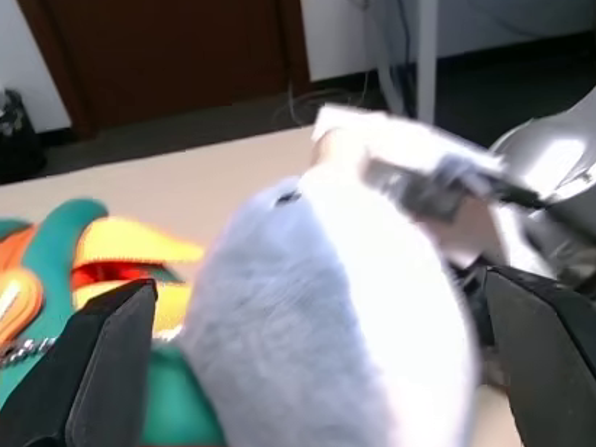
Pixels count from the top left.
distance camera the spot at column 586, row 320 9.4 centimeters.
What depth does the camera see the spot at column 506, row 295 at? Depth: 11.4 centimeters.
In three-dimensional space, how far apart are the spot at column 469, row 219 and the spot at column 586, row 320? Straight line: 11.2 centimeters.
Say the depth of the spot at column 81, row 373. It's roughly 8.7 centimeters from the lens.
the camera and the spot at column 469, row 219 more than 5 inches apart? Yes
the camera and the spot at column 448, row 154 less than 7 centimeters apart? No
